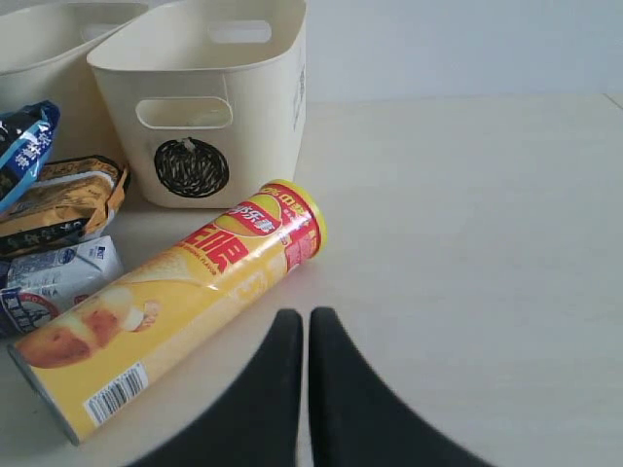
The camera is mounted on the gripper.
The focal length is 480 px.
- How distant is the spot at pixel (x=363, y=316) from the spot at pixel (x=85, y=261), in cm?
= 20.0
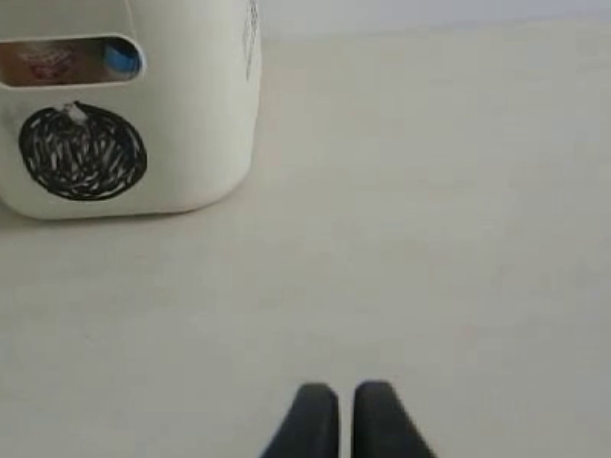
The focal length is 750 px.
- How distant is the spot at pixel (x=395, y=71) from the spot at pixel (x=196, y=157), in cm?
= 22.8
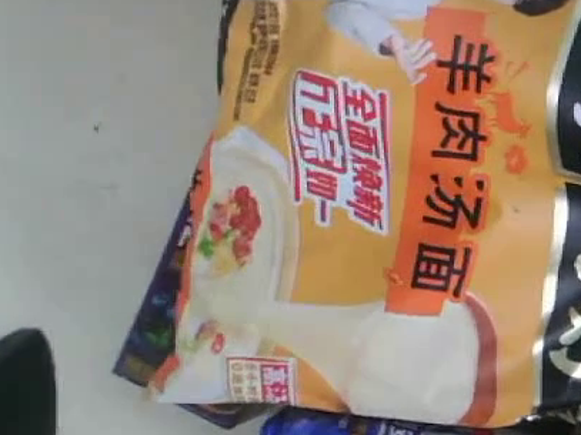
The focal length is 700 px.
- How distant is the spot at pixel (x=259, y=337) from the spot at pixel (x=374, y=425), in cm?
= 4.3
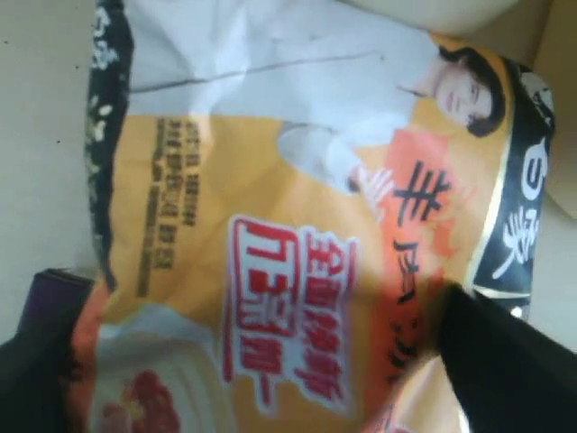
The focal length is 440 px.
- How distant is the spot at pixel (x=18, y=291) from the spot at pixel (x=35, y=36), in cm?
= 9.1
